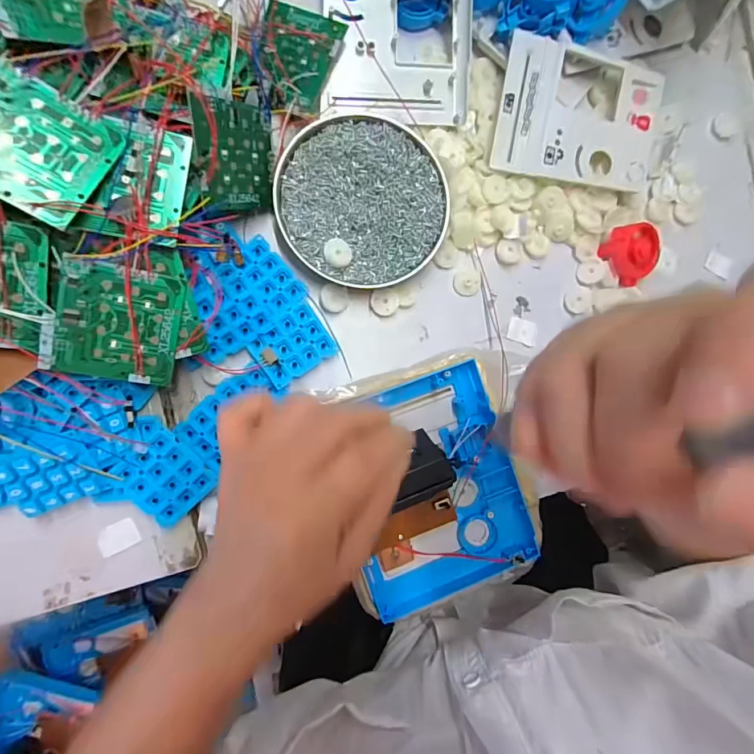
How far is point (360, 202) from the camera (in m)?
0.330
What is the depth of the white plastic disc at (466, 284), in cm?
36.3
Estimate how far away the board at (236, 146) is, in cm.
29.6
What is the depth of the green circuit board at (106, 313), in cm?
26.4
